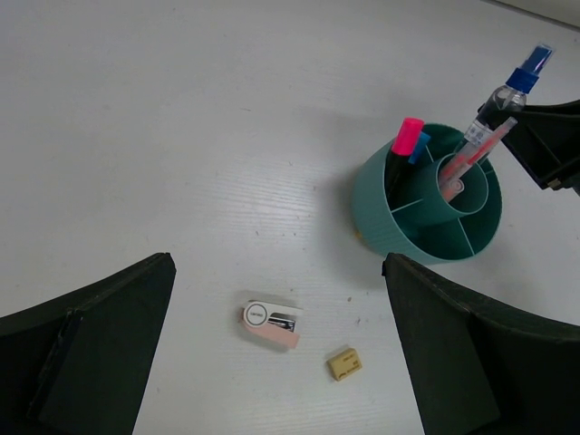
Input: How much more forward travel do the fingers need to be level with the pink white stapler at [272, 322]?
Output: 7cm.
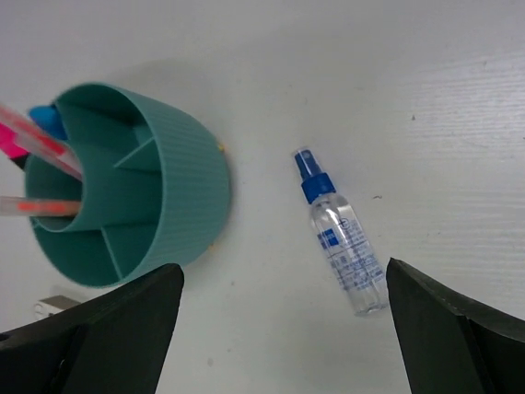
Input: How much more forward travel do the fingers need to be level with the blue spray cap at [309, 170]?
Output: 12cm.
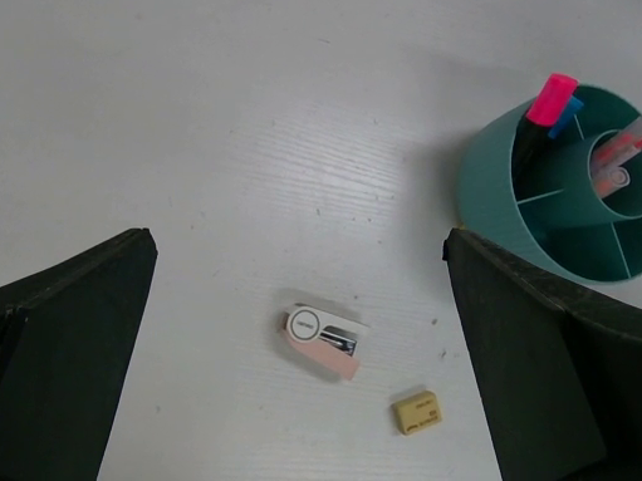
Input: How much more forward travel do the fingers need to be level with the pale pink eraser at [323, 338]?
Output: 6cm.
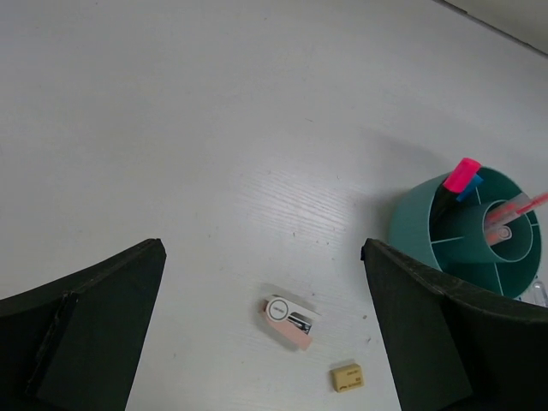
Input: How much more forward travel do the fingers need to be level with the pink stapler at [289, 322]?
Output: 5cm.
